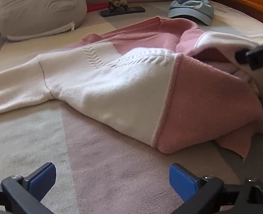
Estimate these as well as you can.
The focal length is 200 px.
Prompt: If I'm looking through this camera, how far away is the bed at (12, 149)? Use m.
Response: 0.219m

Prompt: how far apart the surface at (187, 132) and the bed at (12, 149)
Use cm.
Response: 21.0cm

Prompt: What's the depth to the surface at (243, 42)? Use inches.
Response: 8.4in

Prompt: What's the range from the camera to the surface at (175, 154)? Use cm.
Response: 21.9cm

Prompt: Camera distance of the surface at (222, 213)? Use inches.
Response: 2.5in

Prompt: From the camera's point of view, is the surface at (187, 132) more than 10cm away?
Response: yes

